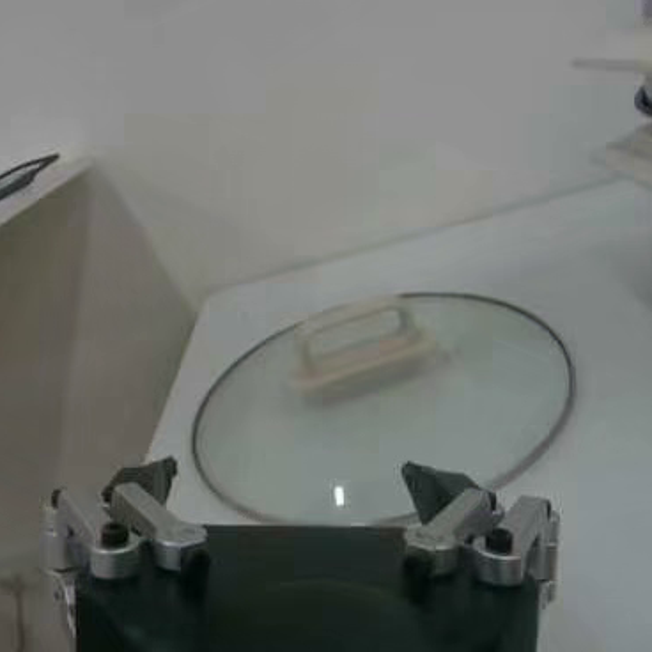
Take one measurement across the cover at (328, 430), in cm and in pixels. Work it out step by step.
True size: about 27.5 cm
Opposite edges: (203, 482), (557, 337)
Size in the image = sqrt((557 - 203)^2 + (482 - 337)^2) = 383 px
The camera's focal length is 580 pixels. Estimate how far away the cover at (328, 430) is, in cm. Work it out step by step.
Distance = focal length * true size / size in the image = 580 * 27.5 / 383 = 41.6 cm
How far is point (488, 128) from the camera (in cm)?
62.8
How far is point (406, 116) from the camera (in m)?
0.628
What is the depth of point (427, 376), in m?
0.433
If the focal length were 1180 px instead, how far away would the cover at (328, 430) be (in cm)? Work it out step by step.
Distance = focal length * true size / size in the image = 1180 * 27.5 / 383 = 84.7 cm
